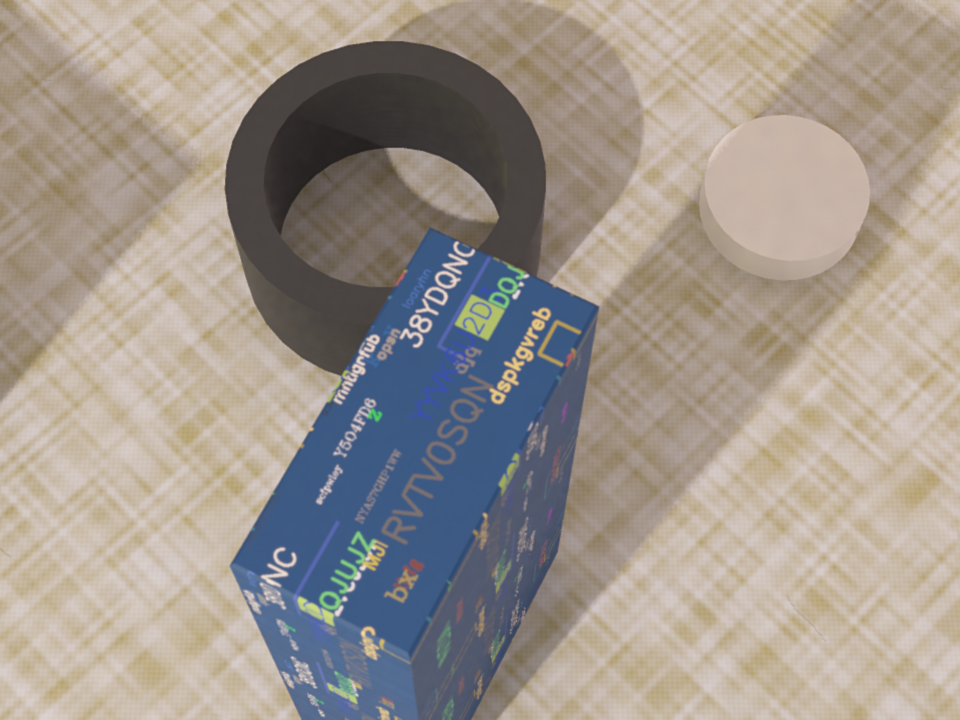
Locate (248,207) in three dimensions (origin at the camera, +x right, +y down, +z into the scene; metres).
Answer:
(-0.072, -0.047, 0.528)

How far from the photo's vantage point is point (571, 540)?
0.54m

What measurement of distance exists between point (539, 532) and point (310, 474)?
0.399ft

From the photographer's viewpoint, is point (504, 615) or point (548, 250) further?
point (548, 250)

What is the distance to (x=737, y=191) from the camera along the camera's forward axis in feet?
1.86

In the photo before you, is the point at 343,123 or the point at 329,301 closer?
the point at 329,301

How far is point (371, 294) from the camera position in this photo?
1.694 ft

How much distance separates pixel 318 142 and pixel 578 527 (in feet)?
0.51

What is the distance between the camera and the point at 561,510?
486 millimetres

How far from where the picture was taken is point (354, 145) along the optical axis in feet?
1.92

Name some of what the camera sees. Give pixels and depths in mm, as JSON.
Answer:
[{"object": "box", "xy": [424, 494], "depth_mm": 347}]

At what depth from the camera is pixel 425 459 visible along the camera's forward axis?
0.35 metres

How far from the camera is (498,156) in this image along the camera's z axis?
54.7cm

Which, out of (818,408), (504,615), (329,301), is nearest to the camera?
(504,615)

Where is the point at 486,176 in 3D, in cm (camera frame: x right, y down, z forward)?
(0.2, -6.2, 57.4)

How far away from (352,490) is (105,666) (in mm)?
206

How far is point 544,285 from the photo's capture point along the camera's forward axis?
1.197 ft

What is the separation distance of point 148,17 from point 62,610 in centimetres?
21.7
